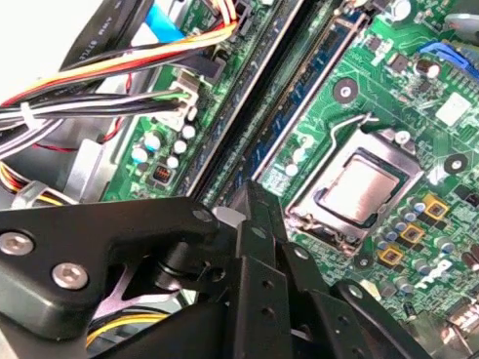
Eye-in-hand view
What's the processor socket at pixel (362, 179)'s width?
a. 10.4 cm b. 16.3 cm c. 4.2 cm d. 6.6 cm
d. 6.6 cm
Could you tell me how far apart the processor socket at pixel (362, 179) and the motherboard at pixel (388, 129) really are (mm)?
28 mm
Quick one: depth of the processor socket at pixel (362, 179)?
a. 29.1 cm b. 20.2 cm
b. 20.2 cm
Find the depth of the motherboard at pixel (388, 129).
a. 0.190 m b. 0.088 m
a. 0.190 m
